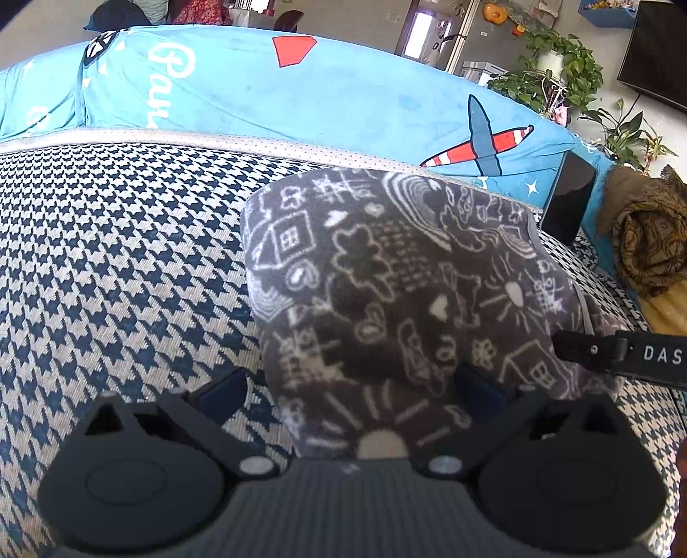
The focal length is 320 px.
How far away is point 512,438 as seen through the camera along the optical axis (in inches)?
2.72

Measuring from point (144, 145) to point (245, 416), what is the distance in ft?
1.265

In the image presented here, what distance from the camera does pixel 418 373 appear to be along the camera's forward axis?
0.127 metres

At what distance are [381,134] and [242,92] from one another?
202mm

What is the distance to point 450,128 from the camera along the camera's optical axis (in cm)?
40.4

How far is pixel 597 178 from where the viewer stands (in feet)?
1.363

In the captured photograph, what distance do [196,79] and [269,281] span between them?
383mm

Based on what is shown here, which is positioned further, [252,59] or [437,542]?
[252,59]

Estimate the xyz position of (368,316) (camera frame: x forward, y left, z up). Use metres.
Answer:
(0.132, -0.007, -0.008)

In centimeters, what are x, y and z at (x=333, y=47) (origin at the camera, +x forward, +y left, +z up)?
(34.0, 2.3, 34.2)

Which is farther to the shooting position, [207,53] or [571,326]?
[207,53]

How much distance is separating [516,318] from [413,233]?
0.076m

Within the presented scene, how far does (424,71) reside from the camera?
1.199 feet

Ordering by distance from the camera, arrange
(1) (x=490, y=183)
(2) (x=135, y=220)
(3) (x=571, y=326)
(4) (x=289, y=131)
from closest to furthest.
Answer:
(3) (x=571, y=326)
(2) (x=135, y=220)
(4) (x=289, y=131)
(1) (x=490, y=183)

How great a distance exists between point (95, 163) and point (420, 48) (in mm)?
4421

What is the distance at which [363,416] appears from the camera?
4.38 inches

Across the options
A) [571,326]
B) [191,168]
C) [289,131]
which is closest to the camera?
[571,326]

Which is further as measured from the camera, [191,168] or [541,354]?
[191,168]

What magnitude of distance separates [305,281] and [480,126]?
0.422 meters

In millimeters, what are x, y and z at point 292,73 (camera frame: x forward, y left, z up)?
(347, 79, 299)

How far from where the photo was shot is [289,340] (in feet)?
0.431

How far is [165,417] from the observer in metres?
0.075

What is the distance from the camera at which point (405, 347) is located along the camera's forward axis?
0.428 feet
